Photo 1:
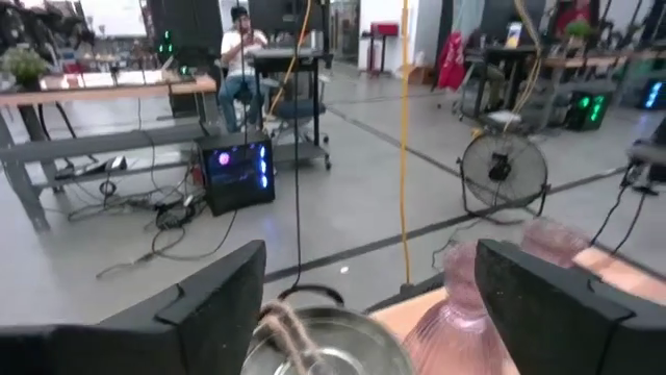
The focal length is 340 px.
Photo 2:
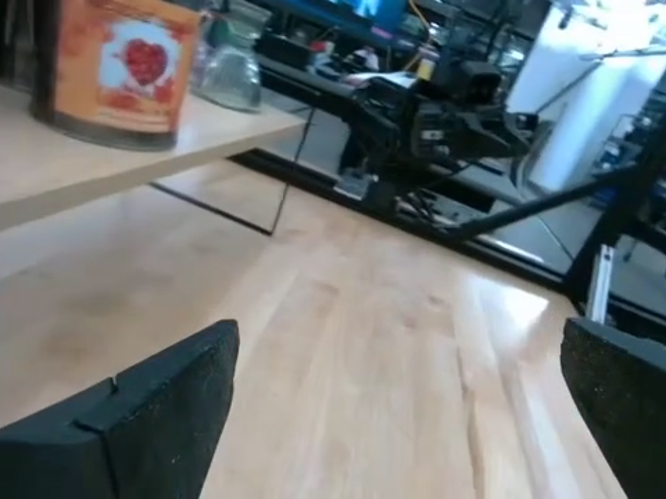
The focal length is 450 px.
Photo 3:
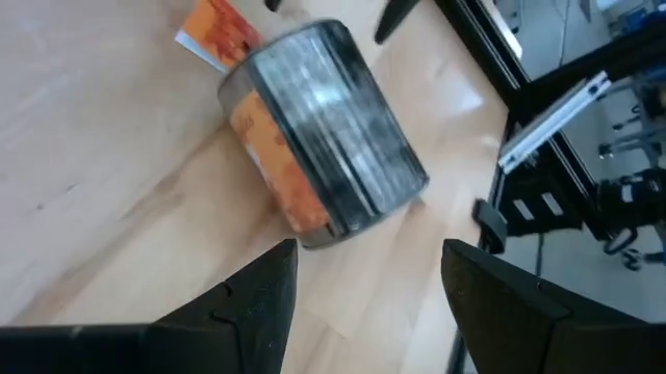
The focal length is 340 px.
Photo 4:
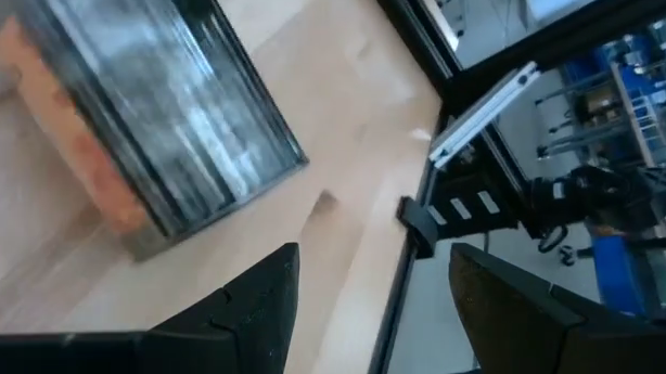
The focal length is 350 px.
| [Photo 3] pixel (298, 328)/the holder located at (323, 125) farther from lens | Pixel (298, 328). |
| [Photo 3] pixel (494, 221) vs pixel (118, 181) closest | Pixel (118, 181). |
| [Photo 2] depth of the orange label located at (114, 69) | 22 centimetres. |
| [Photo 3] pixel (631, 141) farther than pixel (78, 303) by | 327 centimetres. |
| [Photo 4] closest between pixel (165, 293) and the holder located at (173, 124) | The holder located at (173, 124). |
